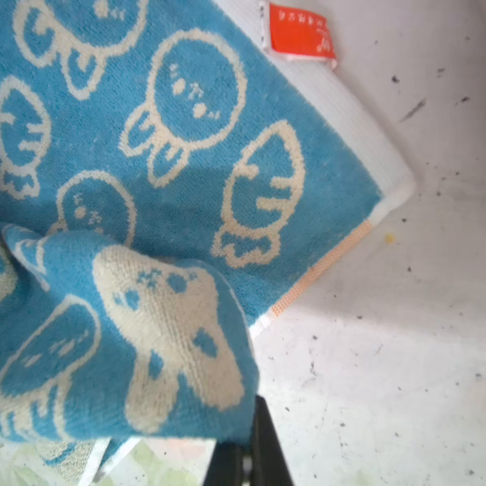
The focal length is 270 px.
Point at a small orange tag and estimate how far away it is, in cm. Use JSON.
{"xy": [301, 39], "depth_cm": 11.3}
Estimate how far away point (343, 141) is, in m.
0.121
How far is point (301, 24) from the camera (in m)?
0.112
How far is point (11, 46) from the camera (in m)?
0.144
